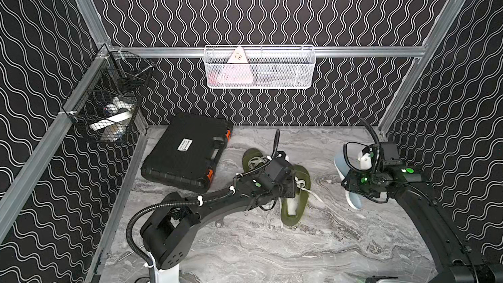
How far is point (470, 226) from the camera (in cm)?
75.9
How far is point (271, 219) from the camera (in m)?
0.935
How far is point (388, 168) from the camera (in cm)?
58.1
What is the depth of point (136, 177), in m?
1.057
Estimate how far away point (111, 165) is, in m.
1.009
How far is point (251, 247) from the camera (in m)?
0.873
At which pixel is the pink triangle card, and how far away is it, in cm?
(237, 69), 91.3 cm
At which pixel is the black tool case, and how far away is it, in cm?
(184, 149), 104.8 cm
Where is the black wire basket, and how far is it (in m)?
(106, 104), 0.858 m
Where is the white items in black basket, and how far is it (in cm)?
(118, 115), 76.2 cm
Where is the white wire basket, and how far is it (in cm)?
(277, 71), 96.6 cm
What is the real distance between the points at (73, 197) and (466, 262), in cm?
97.3
